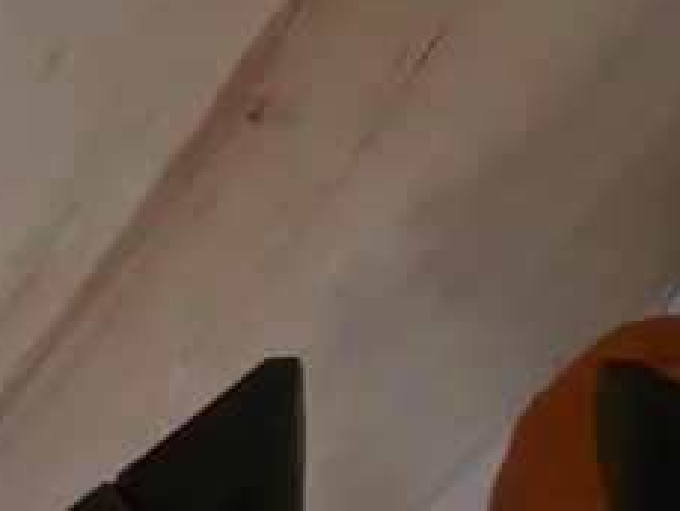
Distance from camera: which is greater, the spot at (636, 473) or the spot at (642, 227)? Reply in plain English.
Answer: The spot at (642, 227) is the farther one.
In three-dimensional space, how far apart are the spot at (518, 78) and the spot at (636, 473)? Reply in plain English.
Answer: I get 0.123 m.
Does the spot at (628, 158) sit beyond the 0.4 m mark from the camera?
Answer: no
Judging from the image, how far is the spot at (307, 298) from the spot at (642, 227)? Reply in plain English.
Answer: Looks like 0.087 m.
How far into the scene is the spot at (307, 298), counting from the camera? Reply in plain English.
Answer: About 0.226 m from the camera.
Could you estimate how far the spot at (488, 161) is from the camera? Reply in plain English.
Answer: Roughly 0.213 m from the viewpoint.
Taking 0.1 m as the threshold, is the spot at (518, 78) beyond it from the camera?
Answer: yes
What is the distance between the spot at (488, 161) and the spot at (628, 158), measured point to point? Reply in plain English.
Answer: Close to 0.036 m.
